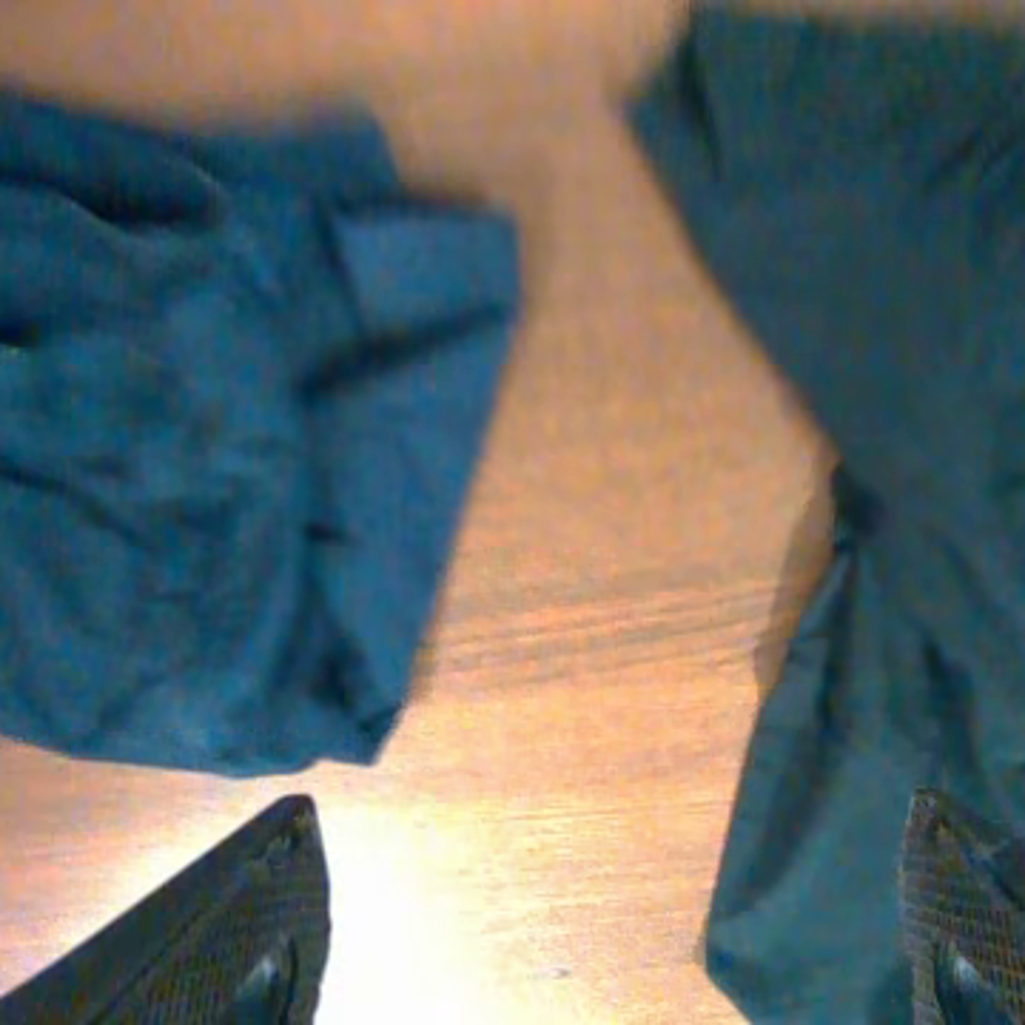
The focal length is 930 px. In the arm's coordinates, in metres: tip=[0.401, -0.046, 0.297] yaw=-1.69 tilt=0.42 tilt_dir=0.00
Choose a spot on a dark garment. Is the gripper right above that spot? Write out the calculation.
Dark garment: at (146, 337)
Going straight down, the gripper lands at: (655, 565)
Offset right in the image ≈ -0.193 m
Offset up in the image ≈ 0.090 m
Image right, in the arm's axes = (cos(yaw), sin(yaw)) = (cos(-1.69), sin(-1.69)) = (-0.119, -0.993)
Image up, in the arm's axes = (-sin(yaw), cos(yaw)) = (0.993, -0.119)
Move = offset right × image right + offset up × image up = -0.193 × (-0.119, -0.993) + 0.090 × (0.993, -0.119) = (0.112, 0.181) m
Target = tip + move = (0.401, -0.046) + (0.112, 0.181) = (0.513, 0.135) m
Distance to move = √(0.112² + 0.181²) = 0.213 m
Lined up (within 0.02 m)? 0.213 ≥ 0.02, so no
